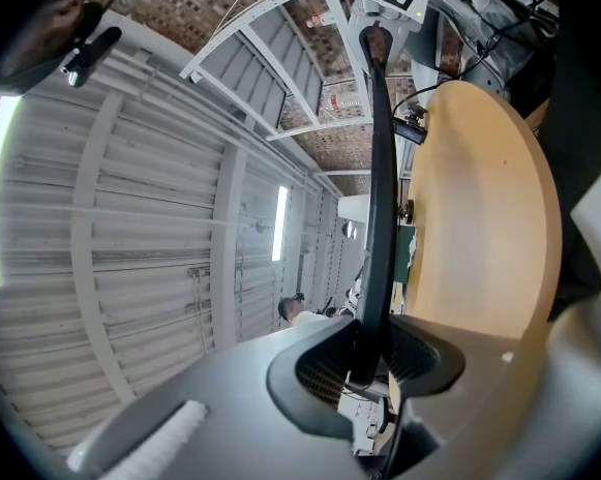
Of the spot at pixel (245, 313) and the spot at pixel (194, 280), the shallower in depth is the spot at pixel (194, 280).
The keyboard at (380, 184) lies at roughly ten centimetres from the camera.
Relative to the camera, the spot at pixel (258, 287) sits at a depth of three hundred six centimetres.
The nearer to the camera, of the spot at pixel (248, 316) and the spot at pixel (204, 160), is the spot at pixel (204, 160).
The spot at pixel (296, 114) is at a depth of one hundred eighty-one centimetres.
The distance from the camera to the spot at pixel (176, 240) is one hundred sixty-eight centimetres.
